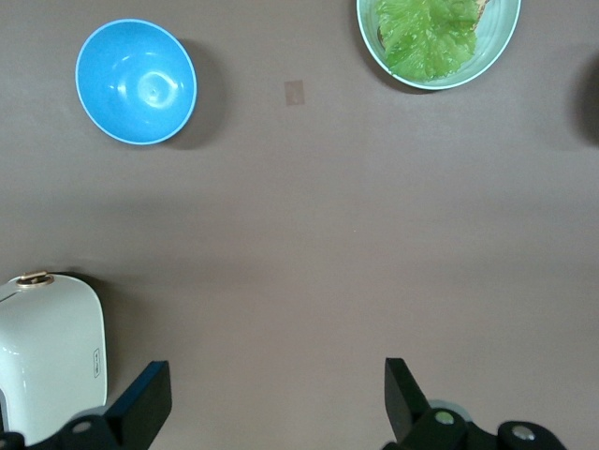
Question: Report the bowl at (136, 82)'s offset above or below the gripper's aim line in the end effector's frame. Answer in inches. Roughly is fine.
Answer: The gripper's vertical error to the bowl at (136, 82), expressed in its own frame, is 9 inches up.

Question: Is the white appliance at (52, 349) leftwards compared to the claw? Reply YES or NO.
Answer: YES.

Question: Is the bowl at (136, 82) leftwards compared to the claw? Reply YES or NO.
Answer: YES.

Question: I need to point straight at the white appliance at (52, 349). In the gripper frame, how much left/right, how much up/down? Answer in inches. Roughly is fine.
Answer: It's 11 inches to the left and 4 inches down in the gripper's frame.

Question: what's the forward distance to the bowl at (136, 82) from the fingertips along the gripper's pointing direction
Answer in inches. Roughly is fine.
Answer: 12 inches more.

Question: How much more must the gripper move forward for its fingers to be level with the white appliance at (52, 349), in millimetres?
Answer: About 232 millimetres, forward only.

